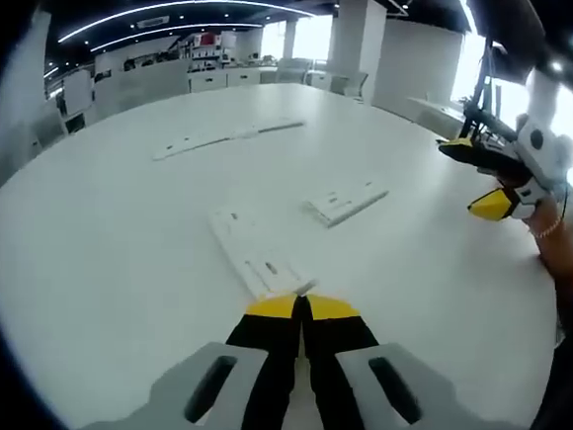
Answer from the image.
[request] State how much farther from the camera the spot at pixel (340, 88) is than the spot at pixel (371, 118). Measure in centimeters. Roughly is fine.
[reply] 238 cm
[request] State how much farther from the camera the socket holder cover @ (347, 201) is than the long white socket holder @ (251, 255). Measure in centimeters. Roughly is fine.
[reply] 6 cm
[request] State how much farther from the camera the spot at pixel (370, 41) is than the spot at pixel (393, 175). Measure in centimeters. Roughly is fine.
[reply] 223 cm
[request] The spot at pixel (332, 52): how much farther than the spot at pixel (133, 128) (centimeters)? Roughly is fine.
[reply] 267 cm
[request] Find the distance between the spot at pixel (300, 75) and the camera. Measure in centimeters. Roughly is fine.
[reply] 243 cm
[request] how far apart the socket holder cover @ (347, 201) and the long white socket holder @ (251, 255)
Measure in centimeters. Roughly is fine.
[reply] 12 cm
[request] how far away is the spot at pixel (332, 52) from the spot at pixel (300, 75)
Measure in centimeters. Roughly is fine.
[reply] 158 cm
